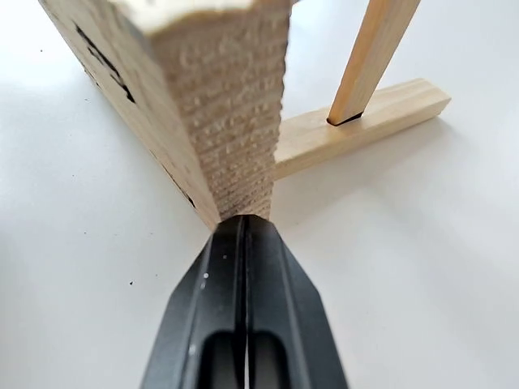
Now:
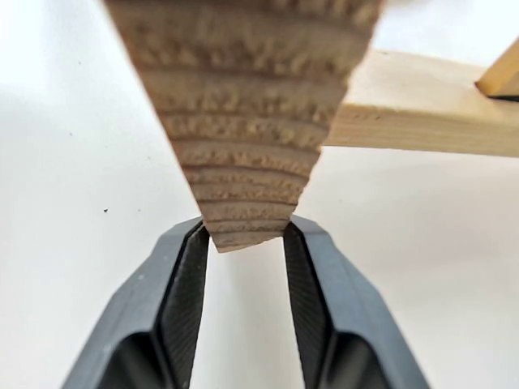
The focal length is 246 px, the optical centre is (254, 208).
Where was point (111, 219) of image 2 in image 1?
[137, 290]
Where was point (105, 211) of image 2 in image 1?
[131, 283]
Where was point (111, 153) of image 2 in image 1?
[119, 237]
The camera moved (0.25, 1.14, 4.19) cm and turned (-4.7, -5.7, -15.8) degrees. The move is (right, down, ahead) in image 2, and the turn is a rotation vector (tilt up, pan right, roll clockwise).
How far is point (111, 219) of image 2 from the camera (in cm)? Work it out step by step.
Match in image 1: (137, 290)
Lens distortion: small
With the camera's turn undone = (137, 290) rotated by (4.7, 5.7, 15.8) degrees = (153, 236)
Disparity in x = 153 - 111 = 42 px
Pixels from centre = 153 - 254 = -101 px
Depth = (focal length * move right - pixels from centre * move ahead) / disparity = (246 * 0.25 - (-101) * 4.19) / 42 = (61.5 - (-423.19)) / 42 = 484.69 / 42 = 11.5 cm
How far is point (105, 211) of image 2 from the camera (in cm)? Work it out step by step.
Match in image 1: (131, 283)
Lens distortion: small
With the camera's turn undone = (131, 283) rotated by (4.7, 5.7, 15.8) degrees = (150, 228)
Disparity in x = 150 - 105 = 45 px
Pixels from centre = 150 - 254 = -104 px
Depth = (focal length * move right - pixels from centre * move ahead) / disparity = (246 * 0.25 - (-104) * 4.19) / 45 = (61.5 - (-435.76)) / 45 = 497.26 / 45 = 11.1 cm
